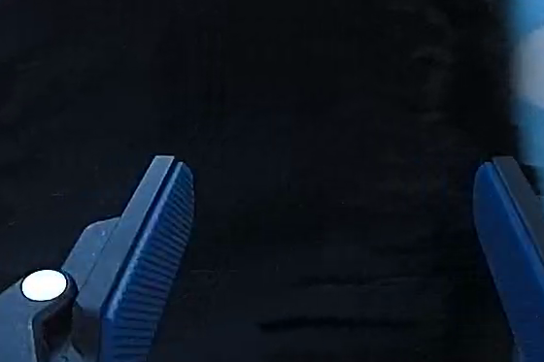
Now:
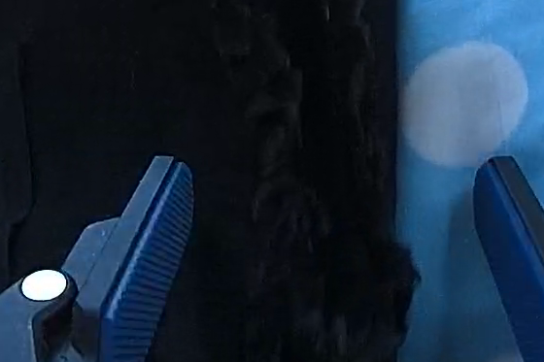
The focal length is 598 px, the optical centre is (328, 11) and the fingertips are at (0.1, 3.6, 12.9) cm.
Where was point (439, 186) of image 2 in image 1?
out of view
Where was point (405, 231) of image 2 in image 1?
[531, 160]
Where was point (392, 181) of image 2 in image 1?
[512, 125]
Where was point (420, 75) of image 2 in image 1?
[528, 43]
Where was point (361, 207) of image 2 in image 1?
[496, 143]
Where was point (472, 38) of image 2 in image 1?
out of view
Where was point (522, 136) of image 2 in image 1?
out of view
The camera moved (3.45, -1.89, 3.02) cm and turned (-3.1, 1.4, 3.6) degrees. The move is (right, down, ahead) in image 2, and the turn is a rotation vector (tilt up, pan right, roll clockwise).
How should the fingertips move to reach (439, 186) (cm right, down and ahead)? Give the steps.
Same point in image 1: out of view, so can't triangulate
Depth by eye: about 12.4 cm
Right of the camera: about 2.4 cm
Down from the camera: about 3.8 cm
From the fingertips = (right, down, depth) - fingertips = (2.4, 3.8, 12.4) - (0.1, 3.6, 12.9) = (2.3, 0.2, -0.5) cm
Would the fingertips close on that exact spot? maybe
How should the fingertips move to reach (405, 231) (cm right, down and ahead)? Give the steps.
Same point in image 1: (531, 160)
Lens distortion: significant, but it mostly cancels in the depth
With the camera's turn undone = (531, 160) rotated by (3.1, -1.4, -3.6) degrees = (520, 113)
Shift in y = 113 - 231 = -118 px
Pixels from centre = 113 - 11 = 102 px
Depth = (focal length * move down - pixels from centre * move ahead) / shift = (598 * (-1.89) - 102 * 3.02) / (-118) = (-1130.22 - 308.04) / (-118) = -1438.26 / (-118) = 12.2 cm
Right of the camera: about 1.7 cm
Down from the camera: about 4.7 cm
From the fingertips = (right, down, depth) - fingertips = (1.7, 4.7, 12.2) - (0.1, 3.6, 12.9) = (1.6, 1.1, -0.7) cm
Would the fingertips close on that exact spot? yes
